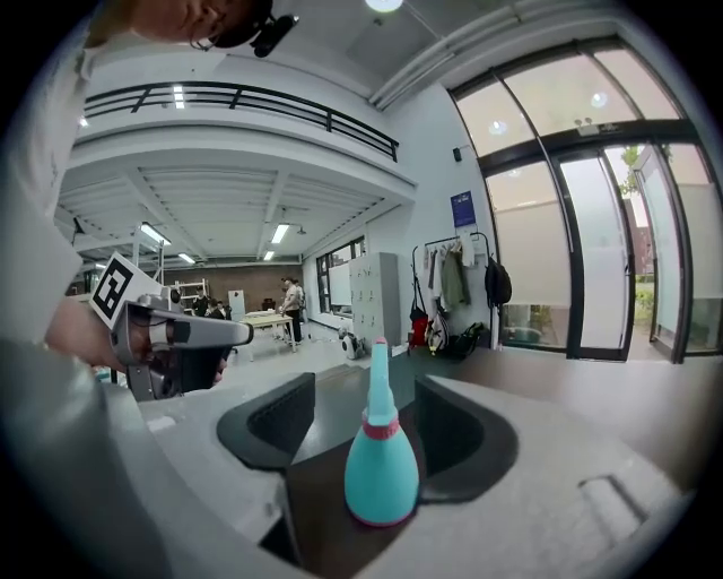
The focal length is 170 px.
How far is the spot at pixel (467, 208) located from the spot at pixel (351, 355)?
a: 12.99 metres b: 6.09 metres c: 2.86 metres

c

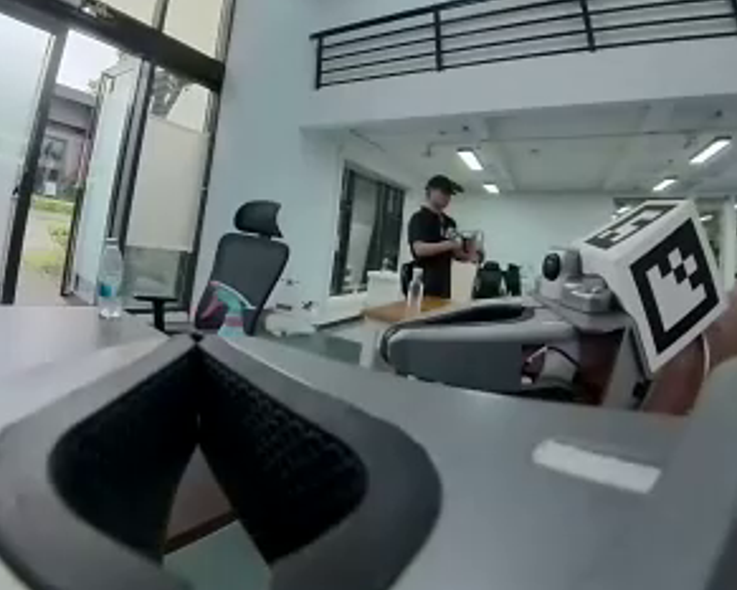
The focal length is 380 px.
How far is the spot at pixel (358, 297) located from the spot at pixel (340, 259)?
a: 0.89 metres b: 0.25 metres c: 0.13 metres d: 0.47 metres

a

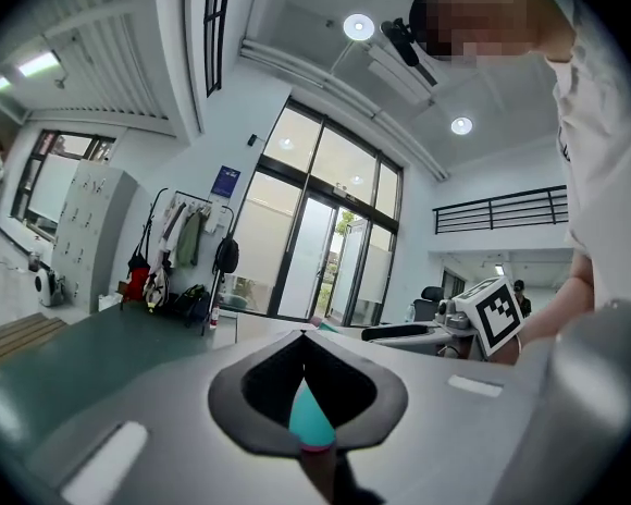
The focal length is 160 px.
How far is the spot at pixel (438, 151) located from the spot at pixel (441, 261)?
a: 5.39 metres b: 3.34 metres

b

